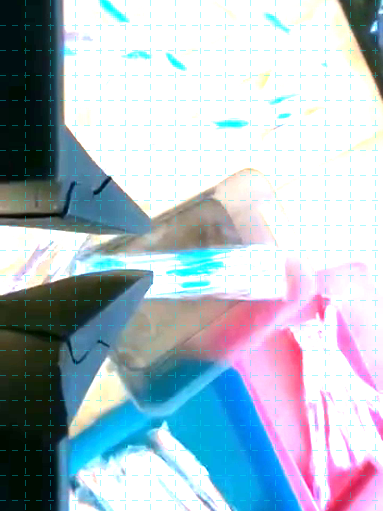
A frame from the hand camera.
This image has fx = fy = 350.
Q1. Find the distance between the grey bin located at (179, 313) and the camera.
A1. about 35.9 centimeters

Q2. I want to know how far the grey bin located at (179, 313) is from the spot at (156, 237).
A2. about 8.1 centimeters

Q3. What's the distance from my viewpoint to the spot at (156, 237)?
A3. about 35.2 centimeters

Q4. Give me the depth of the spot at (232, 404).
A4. about 35.0 centimeters

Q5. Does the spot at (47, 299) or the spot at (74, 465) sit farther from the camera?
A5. the spot at (74, 465)

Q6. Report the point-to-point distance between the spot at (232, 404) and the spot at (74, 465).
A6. about 15.3 centimeters

